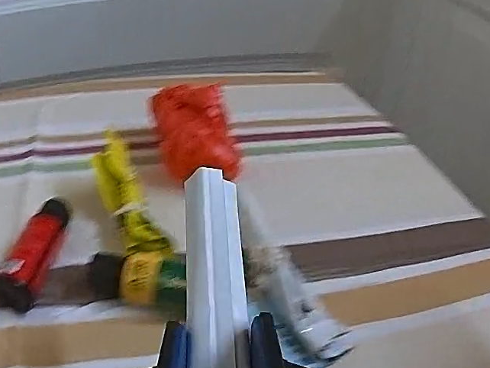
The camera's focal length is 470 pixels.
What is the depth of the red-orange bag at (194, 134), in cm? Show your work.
True span ≈ 4.8 cm
Opposite edges: (157, 142), (230, 128)
Span in the image = √((230 − 157)² + (142 − 128)²) = 74 px
Distance = focal length × true span ÷ span in the image = 470 × 4.8 ÷ 74 = 30.5 cm
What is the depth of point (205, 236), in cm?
13.5
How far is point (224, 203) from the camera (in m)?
0.143
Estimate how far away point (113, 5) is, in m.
0.641
